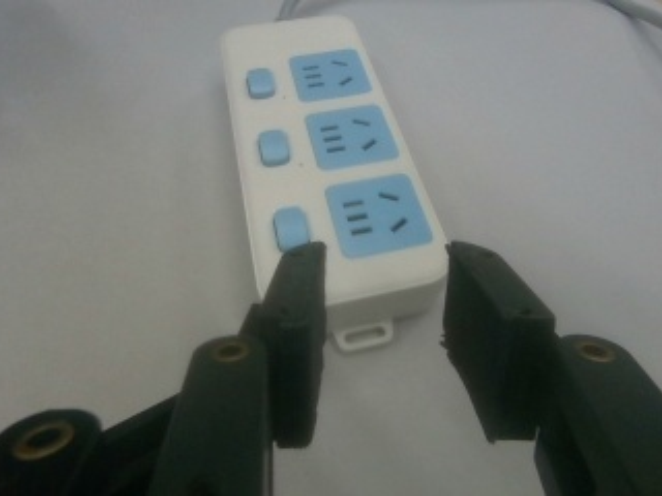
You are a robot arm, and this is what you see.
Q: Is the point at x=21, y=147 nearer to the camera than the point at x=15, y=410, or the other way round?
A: The point at x=15, y=410.
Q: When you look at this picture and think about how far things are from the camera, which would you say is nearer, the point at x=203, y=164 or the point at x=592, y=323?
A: The point at x=592, y=323.
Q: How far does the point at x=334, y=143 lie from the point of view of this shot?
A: About 18.9 cm.
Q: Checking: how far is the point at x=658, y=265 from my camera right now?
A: About 19.2 cm.
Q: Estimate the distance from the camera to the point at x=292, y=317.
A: About 7.5 cm.
